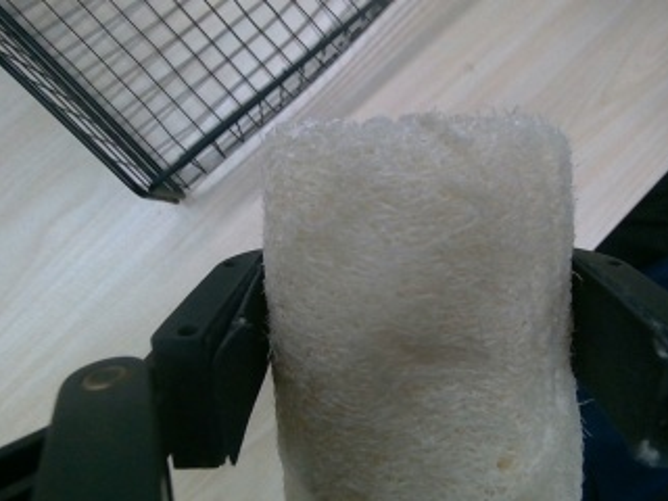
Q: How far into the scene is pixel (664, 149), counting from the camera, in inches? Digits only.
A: 12.0
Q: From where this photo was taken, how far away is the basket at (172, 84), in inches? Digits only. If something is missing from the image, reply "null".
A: 10.1
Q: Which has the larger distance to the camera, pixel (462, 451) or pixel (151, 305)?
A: pixel (151, 305)
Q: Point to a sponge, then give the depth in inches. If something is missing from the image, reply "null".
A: (418, 303), 2.9 in
